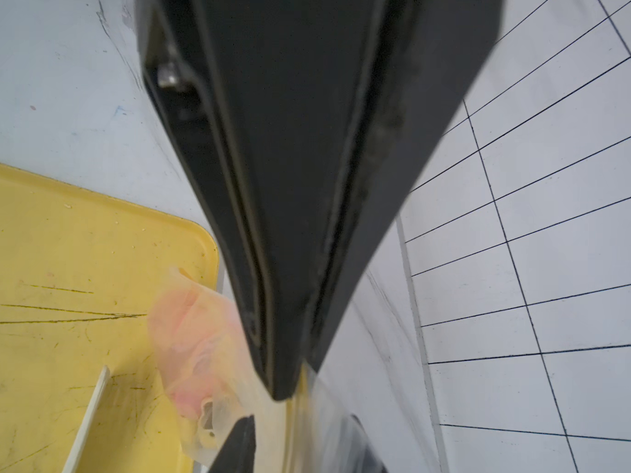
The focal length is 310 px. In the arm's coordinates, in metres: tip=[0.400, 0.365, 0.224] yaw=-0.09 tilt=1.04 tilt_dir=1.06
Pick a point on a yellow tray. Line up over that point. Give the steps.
Yellow tray: at (16, 265)
Spot straight below the gripper: (151, 419)
Error right in the picture ≈ -0.113 m
Error up in the picture ≈ 0.095 m
Picture right, in the arm's axes = (cos(yaw), sin(yaw)) = (cos(-0.09), sin(-0.09)) = (0.996, -0.090)
Picture up, in the arm's axes = (-sin(yaw), cos(yaw)) = (0.090, 0.996)
Move = error right · picture right + error up · picture up = -0.113 · (0.996, -0.090) + 0.095 · (0.090, 0.996) = (-0.104, 0.105) m
New position = tip + move = (0.400, 0.365) + (-0.104, 0.105) = (0.296, 0.470) m
Distance to move = √((-0.104)² + 0.105²) = 0.148 m
Already lined up (within 0.02 m)? 0.148 ≥ 0.02, so no
